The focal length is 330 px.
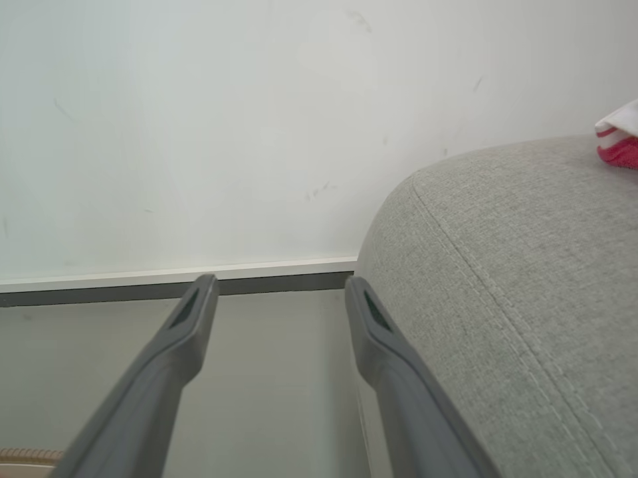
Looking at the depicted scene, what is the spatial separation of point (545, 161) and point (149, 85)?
466 millimetres

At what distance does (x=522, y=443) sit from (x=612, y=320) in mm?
56

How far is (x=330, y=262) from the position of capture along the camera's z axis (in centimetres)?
60.1

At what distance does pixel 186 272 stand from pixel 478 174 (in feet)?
1.695

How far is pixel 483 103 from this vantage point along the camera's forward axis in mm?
485

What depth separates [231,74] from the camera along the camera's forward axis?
44.1 cm

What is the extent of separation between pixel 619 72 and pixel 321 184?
43.1 centimetres

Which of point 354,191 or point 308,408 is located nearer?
point 308,408

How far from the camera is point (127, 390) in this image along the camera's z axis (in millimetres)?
61

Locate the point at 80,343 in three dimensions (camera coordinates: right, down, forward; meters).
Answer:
(-0.436, 0.190, 0.534)

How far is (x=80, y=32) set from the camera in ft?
1.309

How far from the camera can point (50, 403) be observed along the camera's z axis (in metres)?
0.434

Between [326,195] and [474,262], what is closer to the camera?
[474,262]

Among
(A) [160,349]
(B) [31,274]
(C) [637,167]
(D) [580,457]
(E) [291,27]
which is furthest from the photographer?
(B) [31,274]

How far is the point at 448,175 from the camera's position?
252 millimetres

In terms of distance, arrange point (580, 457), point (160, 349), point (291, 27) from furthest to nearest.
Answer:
point (291, 27), point (580, 457), point (160, 349)

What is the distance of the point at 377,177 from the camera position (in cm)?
53.0

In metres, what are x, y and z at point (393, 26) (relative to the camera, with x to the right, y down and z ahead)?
(0.091, -0.264, 0.428)

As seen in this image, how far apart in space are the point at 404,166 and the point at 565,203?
0.356m

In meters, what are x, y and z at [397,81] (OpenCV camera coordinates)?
(0.103, -0.211, 0.462)

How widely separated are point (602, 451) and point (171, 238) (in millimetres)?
586

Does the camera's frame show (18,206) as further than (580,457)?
Yes

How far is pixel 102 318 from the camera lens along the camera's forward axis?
589mm
